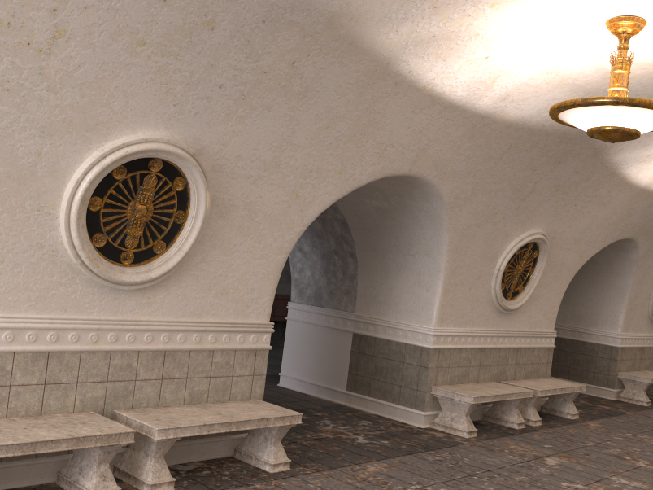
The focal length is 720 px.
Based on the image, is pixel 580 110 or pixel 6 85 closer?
pixel 6 85

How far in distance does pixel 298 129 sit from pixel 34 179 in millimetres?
2158

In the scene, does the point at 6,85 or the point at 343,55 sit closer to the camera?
the point at 6,85

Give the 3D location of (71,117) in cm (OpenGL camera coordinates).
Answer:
(-171, 85, -488)

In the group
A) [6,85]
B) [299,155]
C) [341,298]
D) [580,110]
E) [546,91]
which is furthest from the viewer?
[341,298]

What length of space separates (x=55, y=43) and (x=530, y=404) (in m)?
7.71

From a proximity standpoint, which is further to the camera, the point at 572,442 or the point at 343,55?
the point at 572,442

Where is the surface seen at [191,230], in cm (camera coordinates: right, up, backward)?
(-110, 11, -588)

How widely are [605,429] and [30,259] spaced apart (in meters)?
8.18

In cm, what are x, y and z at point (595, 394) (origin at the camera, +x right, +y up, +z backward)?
(502, -278, -1332)

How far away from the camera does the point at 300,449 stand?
7.06 meters

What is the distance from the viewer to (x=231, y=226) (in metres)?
6.24

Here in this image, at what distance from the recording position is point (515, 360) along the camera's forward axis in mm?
10310

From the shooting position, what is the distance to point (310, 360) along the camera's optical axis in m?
10.1

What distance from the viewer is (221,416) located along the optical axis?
19.3 ft

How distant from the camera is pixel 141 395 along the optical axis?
5850mm

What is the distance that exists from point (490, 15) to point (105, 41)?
288cm

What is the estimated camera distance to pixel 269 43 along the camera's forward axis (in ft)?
17.3

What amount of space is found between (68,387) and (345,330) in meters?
4.86

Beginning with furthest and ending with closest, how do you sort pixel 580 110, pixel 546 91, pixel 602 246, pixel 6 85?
pixel 602 246 > pixel 546 91 > pixel 580 110 > pixel 6 85

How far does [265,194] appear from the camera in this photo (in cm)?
633

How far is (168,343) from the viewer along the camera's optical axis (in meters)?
6.01

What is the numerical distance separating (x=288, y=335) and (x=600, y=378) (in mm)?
6413
